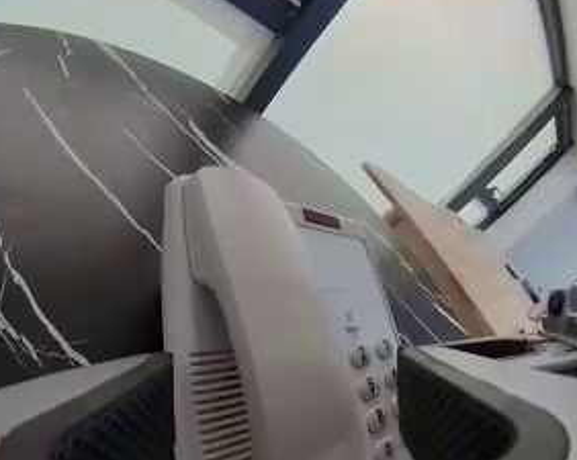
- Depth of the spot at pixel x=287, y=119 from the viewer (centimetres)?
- About 96.9 cm.
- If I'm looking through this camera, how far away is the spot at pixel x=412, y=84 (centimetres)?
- Looks like 104.5 cm.
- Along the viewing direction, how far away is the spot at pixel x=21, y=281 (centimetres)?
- It's roughly 12.4 cm from the lens.
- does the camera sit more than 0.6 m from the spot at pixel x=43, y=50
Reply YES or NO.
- NO
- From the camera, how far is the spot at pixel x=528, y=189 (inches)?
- About 86.7 in.
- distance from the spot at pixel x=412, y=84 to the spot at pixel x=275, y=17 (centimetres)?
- About 63.3 cm apart.
